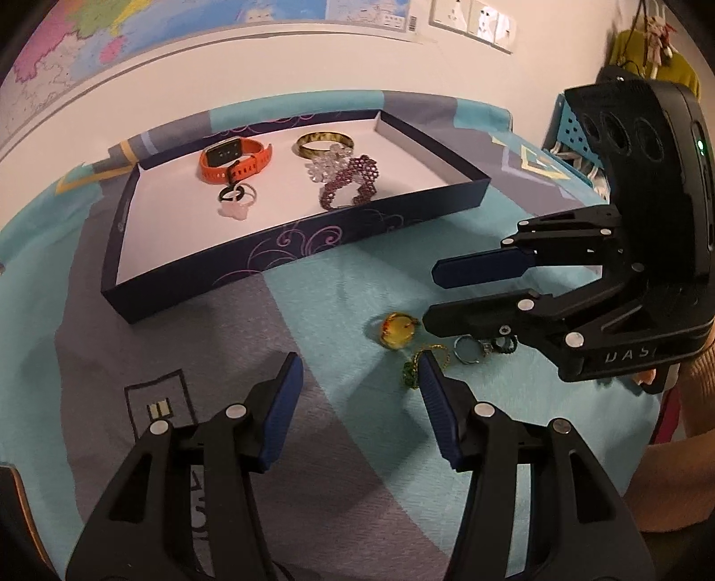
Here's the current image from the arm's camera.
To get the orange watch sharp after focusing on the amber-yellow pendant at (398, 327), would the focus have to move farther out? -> yes
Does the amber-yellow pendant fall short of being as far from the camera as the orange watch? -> yes
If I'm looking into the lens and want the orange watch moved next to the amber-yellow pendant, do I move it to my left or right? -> left
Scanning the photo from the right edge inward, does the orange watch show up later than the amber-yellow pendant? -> yes
